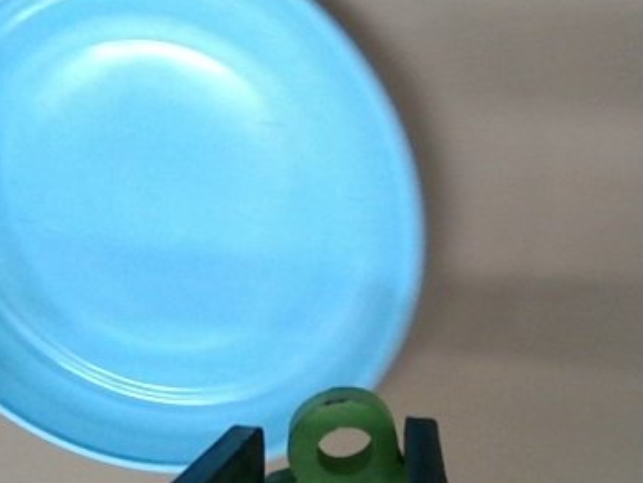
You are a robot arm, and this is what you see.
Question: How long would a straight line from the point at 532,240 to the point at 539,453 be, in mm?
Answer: Approx. 89mm.

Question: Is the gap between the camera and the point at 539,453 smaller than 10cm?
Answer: No.

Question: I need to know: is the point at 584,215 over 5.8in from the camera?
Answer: Yes.

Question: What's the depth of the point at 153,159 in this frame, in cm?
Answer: Approx. 25.1cm.

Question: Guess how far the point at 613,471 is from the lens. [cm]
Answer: Approx. 26.6cm.

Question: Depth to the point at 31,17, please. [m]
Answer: Approx. 0.239m.

